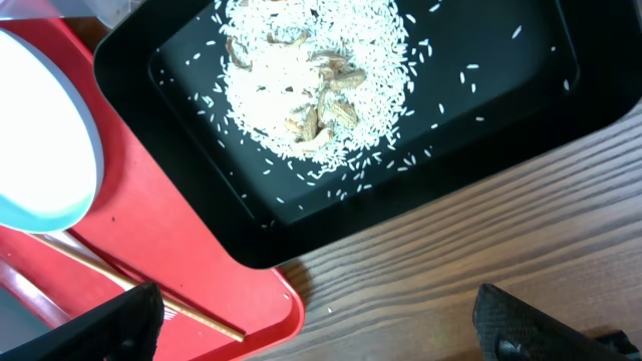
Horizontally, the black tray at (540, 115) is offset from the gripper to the right.
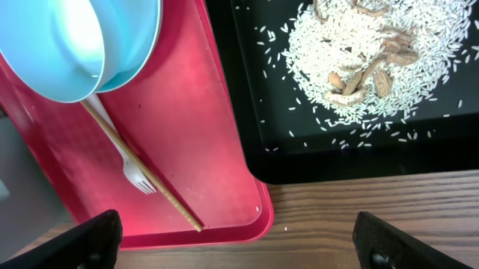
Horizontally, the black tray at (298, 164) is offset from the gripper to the right.
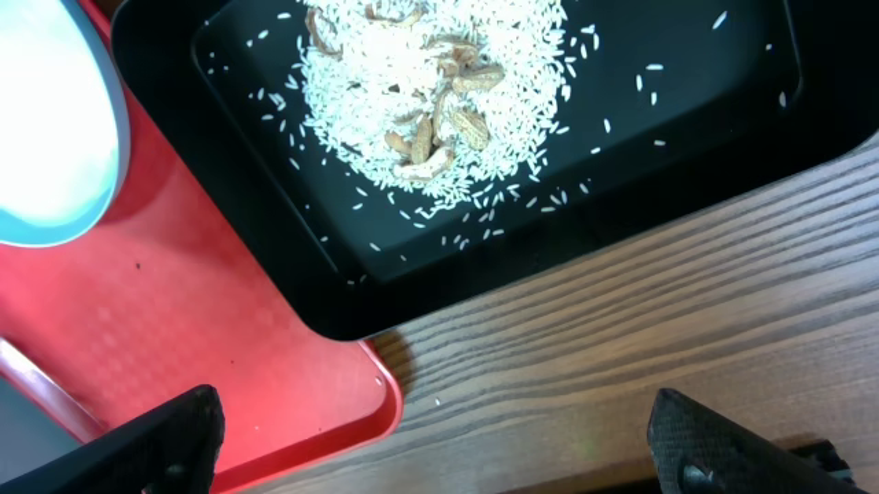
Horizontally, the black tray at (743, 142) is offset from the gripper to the right.
